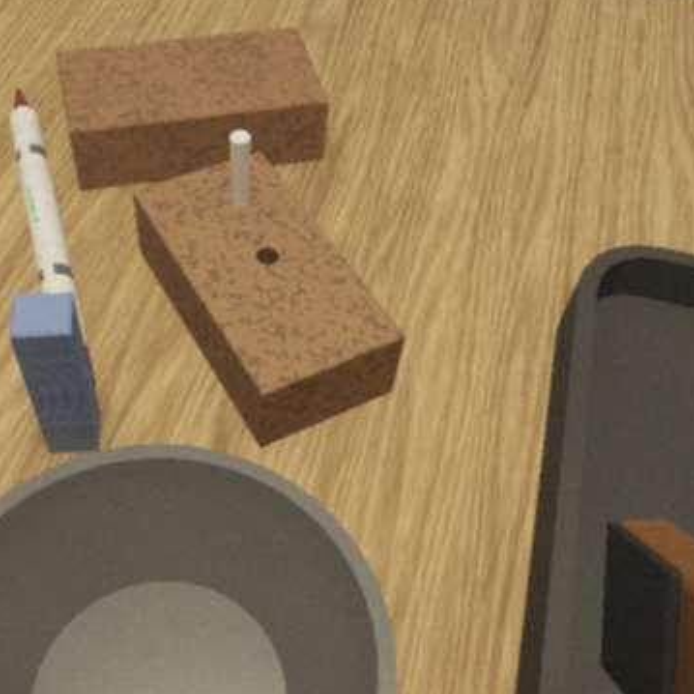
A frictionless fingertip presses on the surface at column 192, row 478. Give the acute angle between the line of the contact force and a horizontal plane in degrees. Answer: around 23 degrees
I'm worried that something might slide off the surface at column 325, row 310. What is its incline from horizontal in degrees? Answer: around 0 degrees
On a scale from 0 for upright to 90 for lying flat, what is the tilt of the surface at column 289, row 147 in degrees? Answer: around 0 degrees
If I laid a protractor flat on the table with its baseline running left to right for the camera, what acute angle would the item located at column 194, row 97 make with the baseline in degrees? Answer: around 16 degrees
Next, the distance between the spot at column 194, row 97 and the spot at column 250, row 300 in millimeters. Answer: around 95 millimeters
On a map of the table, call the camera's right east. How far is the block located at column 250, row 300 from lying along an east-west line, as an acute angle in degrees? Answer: around 59 degrees
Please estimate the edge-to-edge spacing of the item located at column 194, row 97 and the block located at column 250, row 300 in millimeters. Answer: around 22 millimeters
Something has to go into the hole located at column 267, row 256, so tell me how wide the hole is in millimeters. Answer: around 7 millimeters
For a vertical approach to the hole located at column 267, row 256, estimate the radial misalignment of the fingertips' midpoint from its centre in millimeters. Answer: around 137 millimeters
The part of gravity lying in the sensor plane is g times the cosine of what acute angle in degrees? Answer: around 50 degrees
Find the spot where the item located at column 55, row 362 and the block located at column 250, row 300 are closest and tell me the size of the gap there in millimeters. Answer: around 36 millimeters
